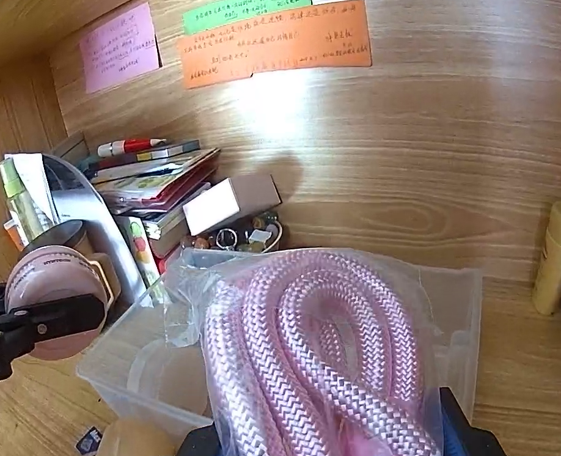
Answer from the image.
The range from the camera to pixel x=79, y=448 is 24 cm.
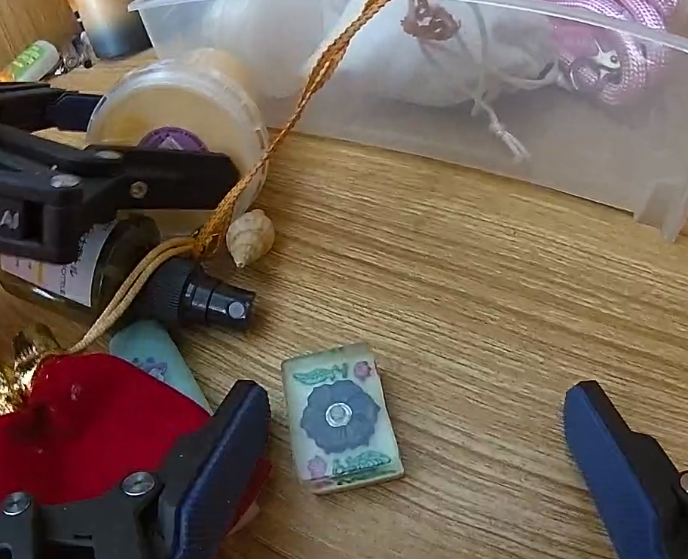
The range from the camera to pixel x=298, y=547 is 10 cm.
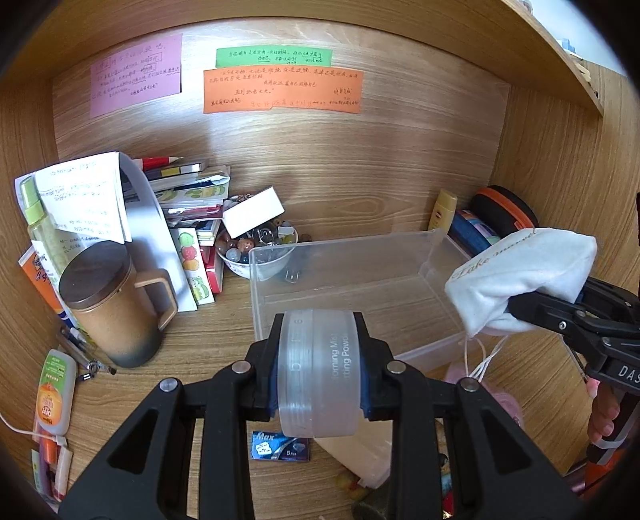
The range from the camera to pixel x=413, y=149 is 35 cm.
